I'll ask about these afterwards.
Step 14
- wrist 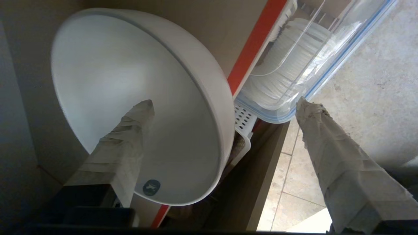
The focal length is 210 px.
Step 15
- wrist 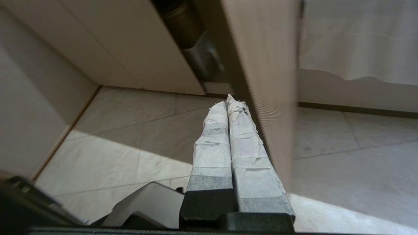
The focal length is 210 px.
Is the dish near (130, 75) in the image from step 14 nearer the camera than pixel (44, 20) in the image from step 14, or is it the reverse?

the dish near (130, 75) in the image from step 14

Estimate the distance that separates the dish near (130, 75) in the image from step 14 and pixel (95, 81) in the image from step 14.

around 2.4 centimetres

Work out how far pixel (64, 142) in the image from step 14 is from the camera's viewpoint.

around 32.7 centimetres

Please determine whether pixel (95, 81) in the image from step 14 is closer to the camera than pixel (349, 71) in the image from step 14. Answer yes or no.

yes

